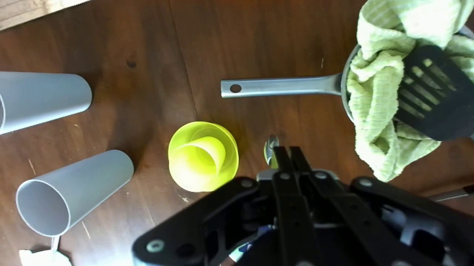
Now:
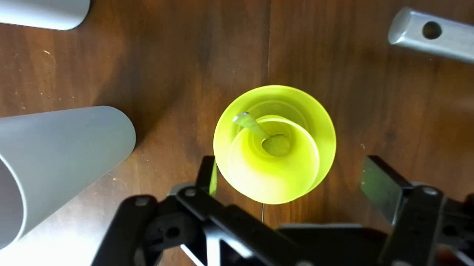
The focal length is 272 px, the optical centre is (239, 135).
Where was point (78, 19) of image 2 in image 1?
[88, 104]
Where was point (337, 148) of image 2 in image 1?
[252, 149]
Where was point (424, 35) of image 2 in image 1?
[232, 91]
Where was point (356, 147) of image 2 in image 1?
[263, 146]
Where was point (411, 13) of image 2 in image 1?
[221, 83]
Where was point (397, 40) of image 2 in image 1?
[221, 96]
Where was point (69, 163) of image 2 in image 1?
[89, 187]
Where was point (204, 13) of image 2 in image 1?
[152, 85]
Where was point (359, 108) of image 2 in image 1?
[257, 121]
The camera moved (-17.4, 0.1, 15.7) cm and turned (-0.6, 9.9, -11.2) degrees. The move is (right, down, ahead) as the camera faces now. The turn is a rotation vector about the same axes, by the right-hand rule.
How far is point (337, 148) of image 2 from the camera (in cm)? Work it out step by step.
In image 1: (252, 149)
Lens distortion: small
Without the rotation = (252, 149) rotated by (0.6, -9.9, 11.2) degrees = (202, 144)
Parallax in x = 202 - 337 = -135 px
Pixels from centre = 202 - 239 = -37 px
Depth = (focal length · move right - pixels from centre · move ahead) / parallax = (272 · (-17.4) - (-37) · 15.7) / (-135) = (-4732.8 - (-580.9)) / (-135) = -4151.9 / (-135) = 30.8 cm
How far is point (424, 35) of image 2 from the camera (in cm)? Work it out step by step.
In image 1: (232, 91)
Lens distortion: small
Without the rotation = (232, 91) rotated by (0.6, -9.9, 11.2) degrees = (194, 82)
Parallax in x = 194 - 424 = -230 px
Pixels from centre = 194 - 239 = -45 px
Depth = (focal length · move right - pixels from centre · move ahead) / parallax = (272 · (-17.4) - (-45) · 15.7) / (-230) = (-4732.8 - (-706.5)) / (-230) = -4026.3 / (-230) = 17.5 cm
